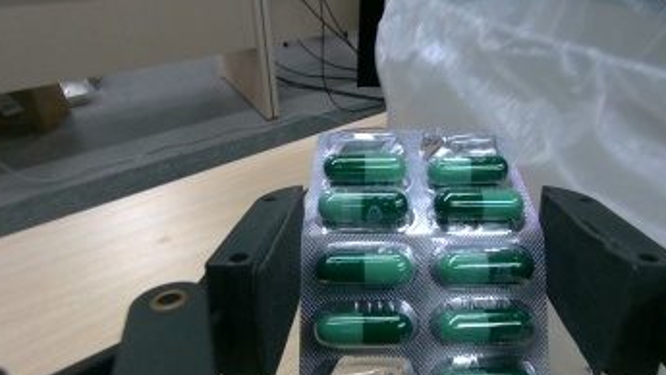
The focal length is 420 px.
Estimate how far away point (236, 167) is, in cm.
47.8
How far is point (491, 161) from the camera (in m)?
0.099
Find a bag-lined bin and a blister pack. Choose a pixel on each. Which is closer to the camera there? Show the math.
Bag-lined bin: at (605, 99), depth ≈ 14.4 cm
Blister pack: at (423, 273), depth ≈ 8.9 cm
Compare the depths: 8.9 < 14.4
Answer: blister pack
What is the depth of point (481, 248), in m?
0.090
